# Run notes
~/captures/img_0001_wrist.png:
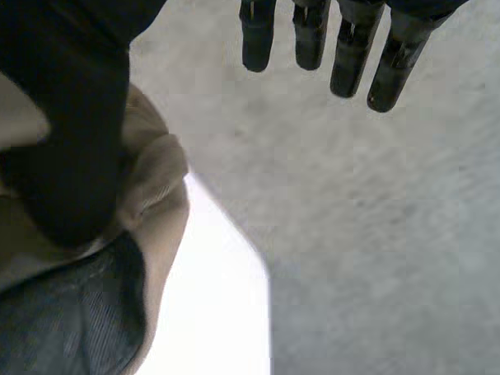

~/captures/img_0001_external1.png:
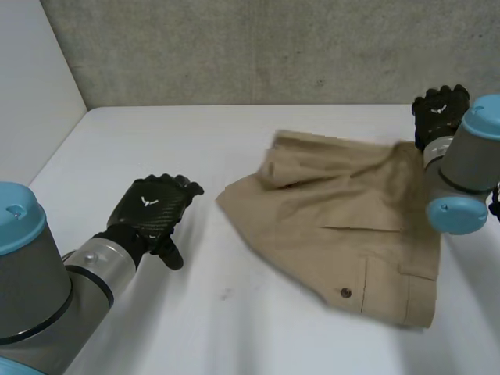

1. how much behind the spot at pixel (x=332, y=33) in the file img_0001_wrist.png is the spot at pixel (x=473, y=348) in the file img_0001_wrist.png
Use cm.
The spot at pixel (x=473, y=348) in the file img_0001_wrist.png is farther by 19.2 centimetres.
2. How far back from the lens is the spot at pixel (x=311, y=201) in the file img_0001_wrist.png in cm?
I'd say 58.7 centimetres.
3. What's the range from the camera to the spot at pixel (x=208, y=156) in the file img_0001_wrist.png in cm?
56.6 centimetres or so.
